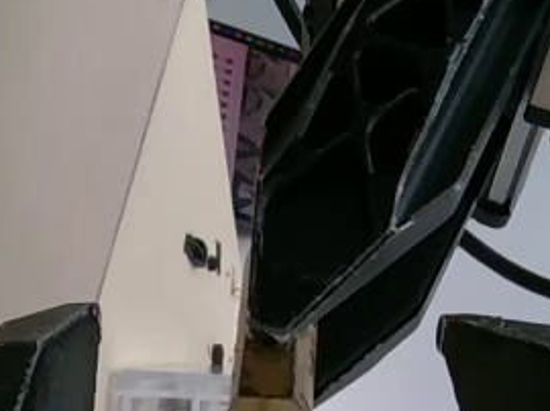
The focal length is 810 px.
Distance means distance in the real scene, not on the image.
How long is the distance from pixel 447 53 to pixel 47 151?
0.752 ft

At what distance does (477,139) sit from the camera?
0.358 ft

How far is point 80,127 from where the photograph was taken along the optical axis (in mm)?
350

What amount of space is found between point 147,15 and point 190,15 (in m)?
0.120

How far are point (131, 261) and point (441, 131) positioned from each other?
34.3 centimetres

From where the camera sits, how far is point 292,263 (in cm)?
9.7

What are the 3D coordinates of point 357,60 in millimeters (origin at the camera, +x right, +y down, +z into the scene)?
(11, -19, 111)

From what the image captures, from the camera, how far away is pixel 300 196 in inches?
4.01

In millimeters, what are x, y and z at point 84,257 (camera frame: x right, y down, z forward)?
(-87, 24, 360)

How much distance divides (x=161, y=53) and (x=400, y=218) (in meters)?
0.436

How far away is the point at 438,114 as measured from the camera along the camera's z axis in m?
0.105

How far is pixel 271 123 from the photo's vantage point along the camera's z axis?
4.46 inches

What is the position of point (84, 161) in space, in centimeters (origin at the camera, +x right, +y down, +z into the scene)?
(-8.5, -1.9, 35.8)

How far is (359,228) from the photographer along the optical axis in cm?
9.8

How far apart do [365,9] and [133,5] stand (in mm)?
350

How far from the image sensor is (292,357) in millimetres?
97

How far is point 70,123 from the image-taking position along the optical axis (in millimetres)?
337

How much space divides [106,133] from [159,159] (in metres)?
0.108
